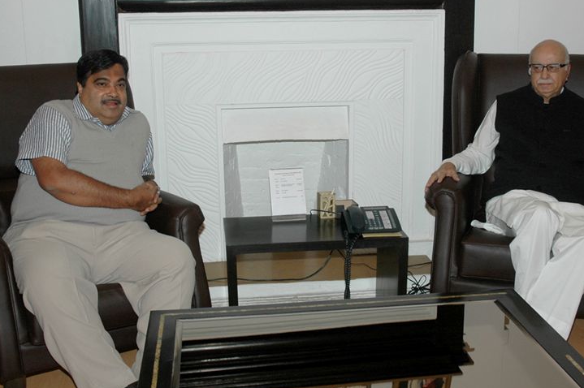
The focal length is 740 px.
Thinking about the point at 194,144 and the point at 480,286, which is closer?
the point at 480,286

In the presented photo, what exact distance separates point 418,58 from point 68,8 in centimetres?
171

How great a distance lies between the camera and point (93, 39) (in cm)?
336

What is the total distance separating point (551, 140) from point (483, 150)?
29 cm

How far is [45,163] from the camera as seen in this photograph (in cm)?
258

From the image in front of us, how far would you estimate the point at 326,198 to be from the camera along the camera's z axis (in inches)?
126

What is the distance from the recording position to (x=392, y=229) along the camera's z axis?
301cm

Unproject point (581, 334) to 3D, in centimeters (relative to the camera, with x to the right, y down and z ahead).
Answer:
(120, 58, 303)

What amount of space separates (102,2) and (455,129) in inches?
66.8

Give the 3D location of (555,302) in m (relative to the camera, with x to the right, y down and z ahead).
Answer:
(0.98, 0.40, 2.72)

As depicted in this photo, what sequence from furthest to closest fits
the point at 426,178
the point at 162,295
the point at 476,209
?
1. the point at 426,178
2. the point at 476,209
3. the point at 162,295

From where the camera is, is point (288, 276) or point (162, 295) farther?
point (288, 276)

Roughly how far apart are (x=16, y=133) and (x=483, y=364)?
198cm

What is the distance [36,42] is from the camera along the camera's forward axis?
3544 mm

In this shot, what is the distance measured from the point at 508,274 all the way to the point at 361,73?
131 centimetres

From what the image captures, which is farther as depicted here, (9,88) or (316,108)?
(316,108)

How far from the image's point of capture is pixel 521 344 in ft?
6.83

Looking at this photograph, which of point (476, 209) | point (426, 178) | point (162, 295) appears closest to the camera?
point (162, 295)

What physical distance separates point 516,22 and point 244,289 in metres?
1.96

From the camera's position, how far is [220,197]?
3682 millimetres

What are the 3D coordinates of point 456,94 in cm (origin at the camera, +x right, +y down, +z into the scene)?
(75, -45, 332)

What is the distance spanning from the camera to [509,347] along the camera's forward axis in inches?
82.1

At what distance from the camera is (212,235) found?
3.74 meters
